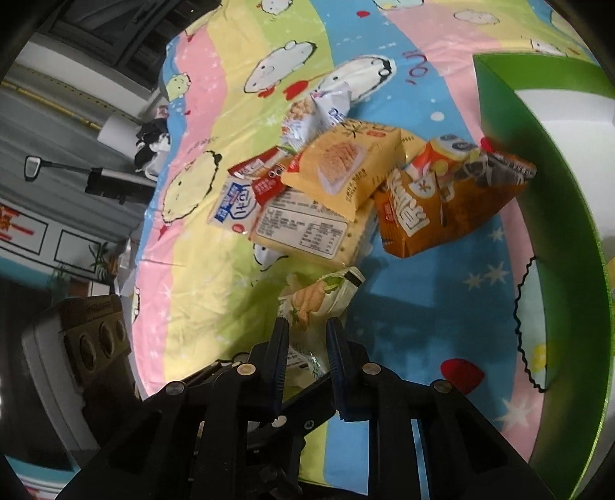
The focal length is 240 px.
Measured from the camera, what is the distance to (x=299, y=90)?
260mm

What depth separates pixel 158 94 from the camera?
810 millimetres

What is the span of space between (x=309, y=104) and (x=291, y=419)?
21.6 cm

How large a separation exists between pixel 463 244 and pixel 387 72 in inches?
8.48

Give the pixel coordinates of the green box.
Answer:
(554, 215)

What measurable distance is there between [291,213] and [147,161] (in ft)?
2.09

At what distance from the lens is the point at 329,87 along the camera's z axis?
0.757 ft

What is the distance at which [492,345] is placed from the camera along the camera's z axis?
0.313 feet

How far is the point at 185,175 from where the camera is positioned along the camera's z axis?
1.166ft

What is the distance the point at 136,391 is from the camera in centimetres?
9.8

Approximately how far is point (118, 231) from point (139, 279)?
1.97 metres

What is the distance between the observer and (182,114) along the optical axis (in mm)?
430

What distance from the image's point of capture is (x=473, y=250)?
4.64 inches

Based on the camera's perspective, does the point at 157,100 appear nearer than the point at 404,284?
No

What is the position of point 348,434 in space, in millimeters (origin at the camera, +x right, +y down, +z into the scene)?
(29, 113, 125)

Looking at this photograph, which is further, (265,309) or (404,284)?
(265,309)

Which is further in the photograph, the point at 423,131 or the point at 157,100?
the point at 157,100

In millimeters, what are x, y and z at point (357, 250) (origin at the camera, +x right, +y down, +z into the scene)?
(34, -8, 150)
